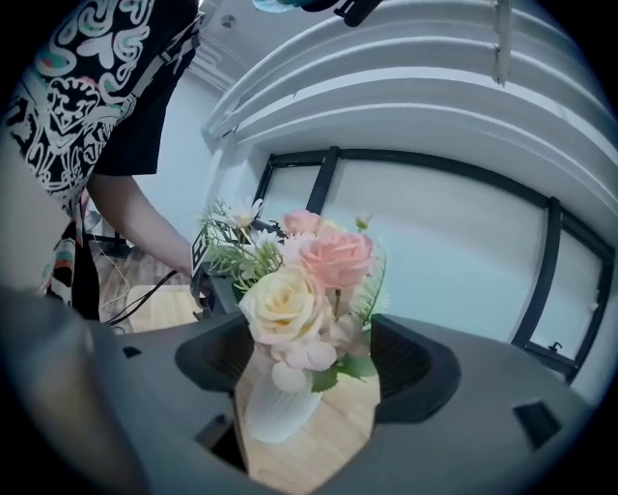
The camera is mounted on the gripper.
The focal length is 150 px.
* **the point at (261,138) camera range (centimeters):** 135.3
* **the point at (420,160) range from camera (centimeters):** 75.4
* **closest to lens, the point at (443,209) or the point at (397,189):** point at (443,209)
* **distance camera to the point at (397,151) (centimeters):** 83.8
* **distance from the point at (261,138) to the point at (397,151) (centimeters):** 135.6
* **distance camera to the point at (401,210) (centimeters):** 85.6
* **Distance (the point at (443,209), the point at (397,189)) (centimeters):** 32.8
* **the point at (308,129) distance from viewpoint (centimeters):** 95.4
